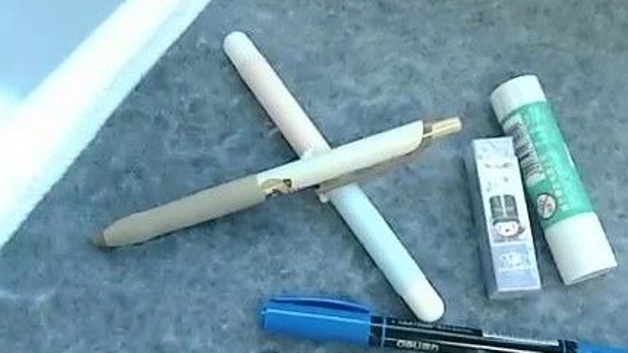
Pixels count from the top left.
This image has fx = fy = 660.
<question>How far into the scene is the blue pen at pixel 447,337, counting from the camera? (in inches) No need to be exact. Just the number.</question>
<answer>9</answer>
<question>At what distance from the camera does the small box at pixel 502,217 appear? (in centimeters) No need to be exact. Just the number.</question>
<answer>24</answer>
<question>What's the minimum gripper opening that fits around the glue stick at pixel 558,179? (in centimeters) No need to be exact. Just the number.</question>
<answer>2</answer>
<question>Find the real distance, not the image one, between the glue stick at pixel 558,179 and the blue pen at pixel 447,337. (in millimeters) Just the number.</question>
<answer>72</answer>
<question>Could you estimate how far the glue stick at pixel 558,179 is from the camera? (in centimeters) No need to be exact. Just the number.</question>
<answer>25</answer>
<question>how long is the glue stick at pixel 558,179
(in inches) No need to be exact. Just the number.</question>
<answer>3</answer>
